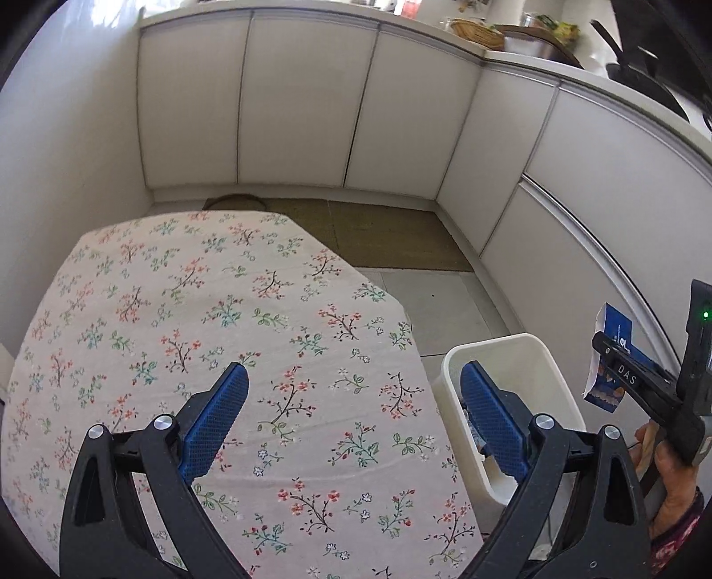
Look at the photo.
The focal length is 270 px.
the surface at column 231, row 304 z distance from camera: 31.9 centimetres
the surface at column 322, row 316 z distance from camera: 33.9 centimetres
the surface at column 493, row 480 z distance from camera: 37.8 centimetres
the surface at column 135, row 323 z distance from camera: 26.4 centimetres
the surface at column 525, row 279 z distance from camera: 64.8 centimetres
